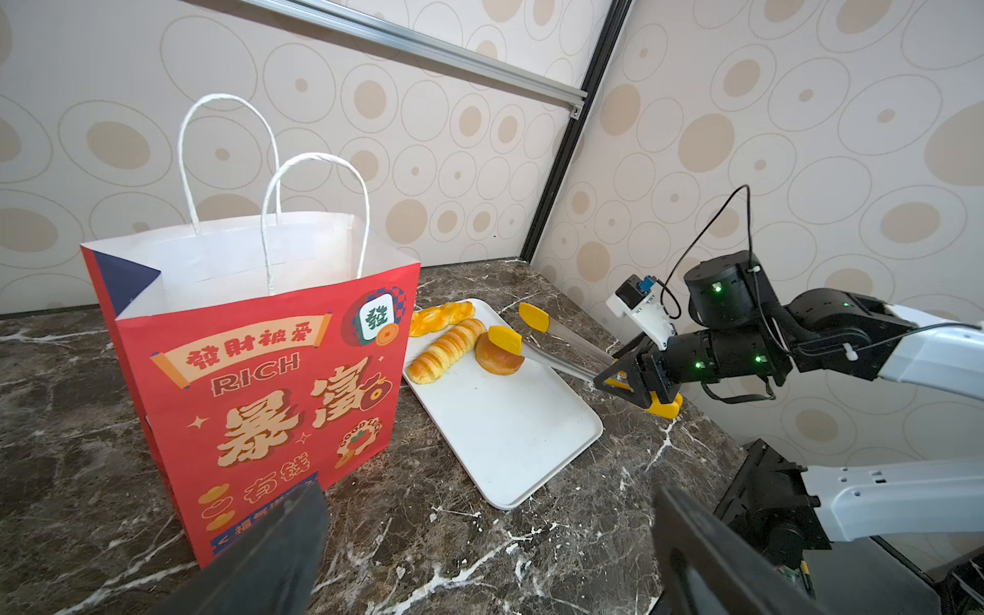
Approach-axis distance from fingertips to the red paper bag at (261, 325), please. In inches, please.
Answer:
5.4 inches
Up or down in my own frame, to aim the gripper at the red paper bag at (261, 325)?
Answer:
down
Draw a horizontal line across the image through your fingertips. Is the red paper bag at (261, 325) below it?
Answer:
no
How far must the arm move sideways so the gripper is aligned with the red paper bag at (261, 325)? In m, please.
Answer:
0.150 metres left
